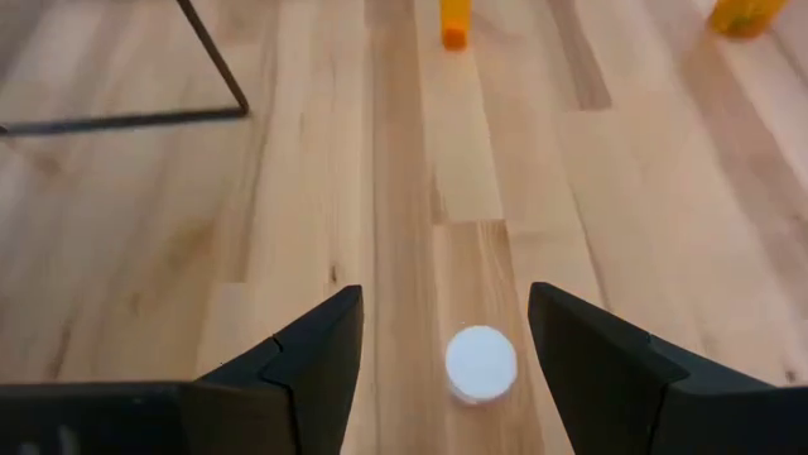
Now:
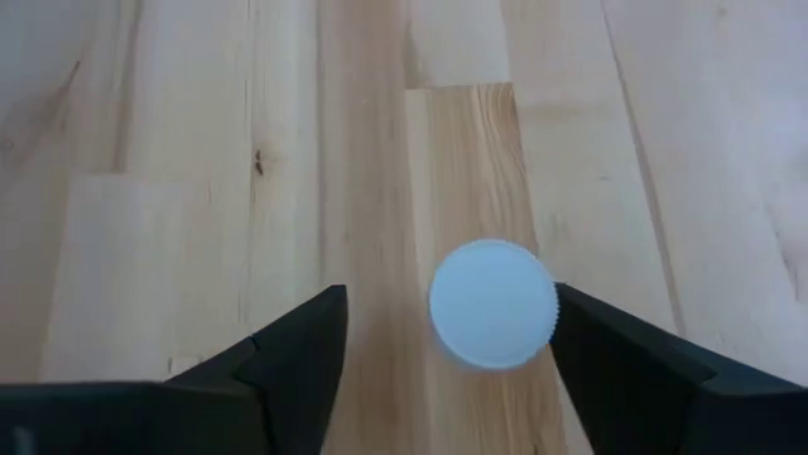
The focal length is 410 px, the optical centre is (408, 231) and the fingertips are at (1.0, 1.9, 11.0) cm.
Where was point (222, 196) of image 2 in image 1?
[309, 297]
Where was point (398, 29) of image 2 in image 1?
[427, 183]
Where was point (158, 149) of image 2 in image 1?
[268, 266]
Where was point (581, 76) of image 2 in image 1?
[552, 215]
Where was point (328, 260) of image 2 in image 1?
[380, 343]
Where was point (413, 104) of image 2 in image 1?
[437, 235]
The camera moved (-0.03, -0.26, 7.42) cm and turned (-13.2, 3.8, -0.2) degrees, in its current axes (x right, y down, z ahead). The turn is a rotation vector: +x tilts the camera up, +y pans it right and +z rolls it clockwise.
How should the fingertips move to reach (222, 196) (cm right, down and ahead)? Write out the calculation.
Same point in image 1: (309, 297)
Lens distortion: small
With the camera's turn undone = (309, 297) rotated by (13.2, -3.8, 0.2) degrees = (281, 202)
Parallax in x = 281 - 222 = 59 px
Pixels from centre = 281 - 408 = -127 px
Depth = (focal length · move right - pixels from centre · move ahead) / parallax = (410 · (-0.03) - (-127) · 7.42) / 59 = (-12.3 - (-942.34)) / 59 = 930.04 / 59 = 15.8 cm
Right of the camera = (x - centre x) · depth / focal length = (222 - 408) · 15.8 / 410 = -7.2 cm
Down from the camera = (y - centre y) · depth / focal length = (196 - 231) · 15.8 / 410 = -1.3 cm
From the fingertips = (right, down, depth) - fingertips = (-7.2, -1.3, 15.8) - (1.0, 1.9, 11.0) = (-8.2, -3.2, 4.8) cm
Would the fingertips close on that exact spot? no
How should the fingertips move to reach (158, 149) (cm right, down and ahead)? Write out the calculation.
Same point in image 1: (268, 266)
Lens distortion: small
With the camera's turn undone = (268, 266) rotated by (13.2, -3.8, 0.2) degrees = (236, 170)
Parallax in x = 236 - 158 = 78 px
Pixels from centre = 236 - 408 = -172 px
Depth = (focal length · move right - pixels from centre · move ahead) / parallax = (410 · (-0.03) - (-172) · 7.42) / 78 = (-12.3 - (-1276.24)) / 78 = 1263.94 / 78 = 16.2 cm
Right of the camera = (x - centre x) · depth / focal length = (158 - 408) · 16.2 / 410 = -9.9 cm
Down from the camera = (y - centre y) · depth / focal length = (149 - 231) · 16.2 / 410 = -3.2 cm
From the fingertips = (right, down, depth) - fingertips = (-9.9, -3.2, 16.2) - (1.0, 1.9, 11.0) = (-10.9, -5.1, 5.2) cm
Would the fingertips close on that exact spot? no
